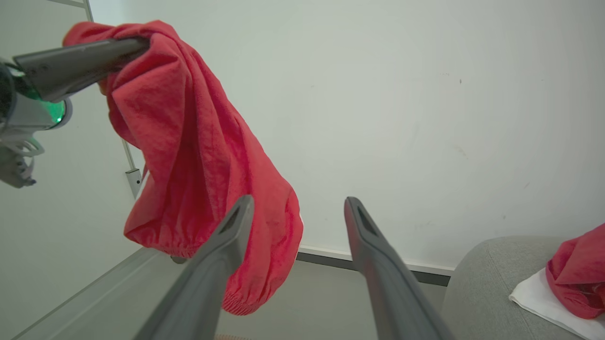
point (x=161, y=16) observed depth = 689 millimetres
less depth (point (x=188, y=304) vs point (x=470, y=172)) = Point (x=188, y=304)
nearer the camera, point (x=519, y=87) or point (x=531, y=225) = Point (x=519, y=87)
